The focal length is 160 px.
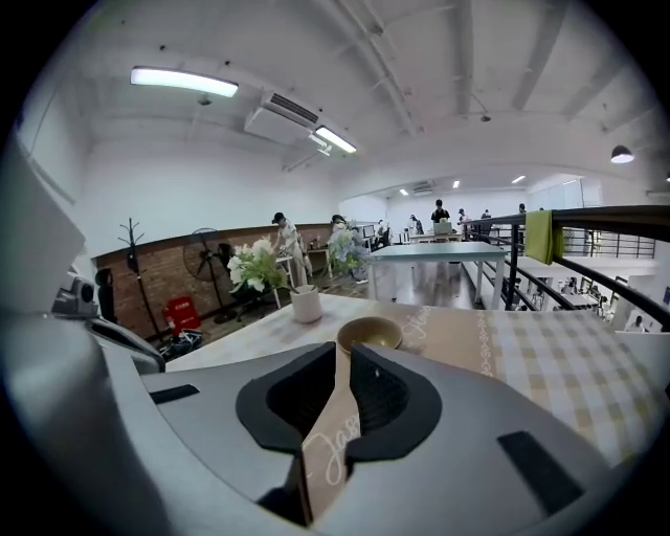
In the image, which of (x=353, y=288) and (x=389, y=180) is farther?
(x=389, y=180)

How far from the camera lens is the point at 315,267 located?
12.980 ft

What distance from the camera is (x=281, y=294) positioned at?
2.73m

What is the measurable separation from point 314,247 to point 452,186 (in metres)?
4.34

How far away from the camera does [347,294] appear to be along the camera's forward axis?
2.58 metres

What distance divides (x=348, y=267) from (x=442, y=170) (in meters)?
4.07

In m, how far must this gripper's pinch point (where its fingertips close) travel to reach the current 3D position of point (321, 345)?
0.01

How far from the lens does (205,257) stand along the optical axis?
6.250 feet

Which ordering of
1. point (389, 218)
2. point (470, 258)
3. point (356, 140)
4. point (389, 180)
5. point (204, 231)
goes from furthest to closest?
1. point (389, 218)
2. point (389, 180)
3. point (356, 140)
4. point (204, 231)
5. point (470, 258)

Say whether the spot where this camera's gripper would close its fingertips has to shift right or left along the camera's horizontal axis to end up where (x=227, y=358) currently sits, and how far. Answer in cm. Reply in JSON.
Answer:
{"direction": "left", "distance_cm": 25.9}

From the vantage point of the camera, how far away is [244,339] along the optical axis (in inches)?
14.38

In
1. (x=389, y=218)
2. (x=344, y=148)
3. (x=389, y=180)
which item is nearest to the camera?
(x=344, y=148)

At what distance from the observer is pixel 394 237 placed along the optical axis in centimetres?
547.3

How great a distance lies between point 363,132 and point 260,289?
13.598 ft

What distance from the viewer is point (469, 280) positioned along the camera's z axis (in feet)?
7.27

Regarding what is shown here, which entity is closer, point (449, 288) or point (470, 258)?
point (470, 258)

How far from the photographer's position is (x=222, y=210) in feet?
7.39

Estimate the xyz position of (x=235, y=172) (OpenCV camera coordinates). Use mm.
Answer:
(-1996, -1763, 2328)

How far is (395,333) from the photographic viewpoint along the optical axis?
273 mm

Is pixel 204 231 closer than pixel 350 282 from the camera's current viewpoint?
Yes

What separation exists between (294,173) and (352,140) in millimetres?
1555

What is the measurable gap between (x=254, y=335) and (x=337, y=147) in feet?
13.08

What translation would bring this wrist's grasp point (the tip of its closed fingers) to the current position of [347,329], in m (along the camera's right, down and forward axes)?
(0.015, 0.069, 0.193)

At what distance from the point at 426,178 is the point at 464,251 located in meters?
3.08

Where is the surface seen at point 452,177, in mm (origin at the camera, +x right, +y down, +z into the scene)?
(2606, -2141, 3010)

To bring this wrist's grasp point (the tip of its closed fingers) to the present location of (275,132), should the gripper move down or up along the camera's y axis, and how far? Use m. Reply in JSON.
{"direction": "up", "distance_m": 2.140}

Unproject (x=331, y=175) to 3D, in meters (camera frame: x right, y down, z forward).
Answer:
(-0.352, -2.791, 4.382)
